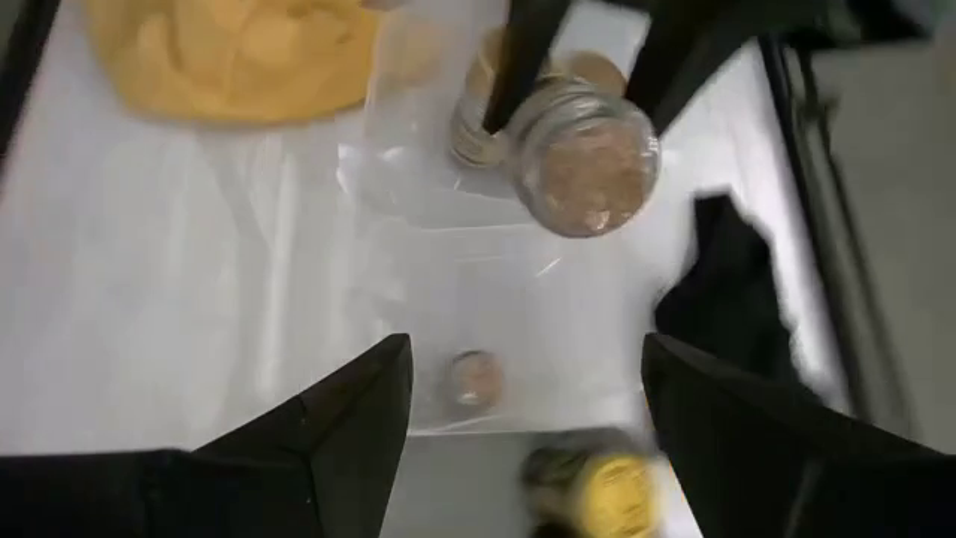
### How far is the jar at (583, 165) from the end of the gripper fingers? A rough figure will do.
About 49 mm from the jar at (583, 165).

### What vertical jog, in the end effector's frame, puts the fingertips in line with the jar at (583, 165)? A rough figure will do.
Move 38 mm up.

